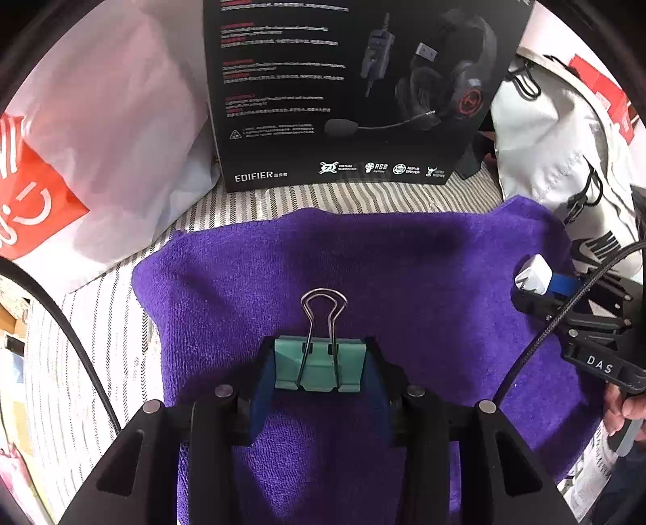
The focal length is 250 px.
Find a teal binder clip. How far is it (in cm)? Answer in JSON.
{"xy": [330, 363], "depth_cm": 10.9}
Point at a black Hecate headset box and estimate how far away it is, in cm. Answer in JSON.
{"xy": [330, 90], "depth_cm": 11.8}
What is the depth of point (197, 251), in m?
0.111
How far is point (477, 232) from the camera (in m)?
0.149
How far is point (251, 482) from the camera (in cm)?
8.8
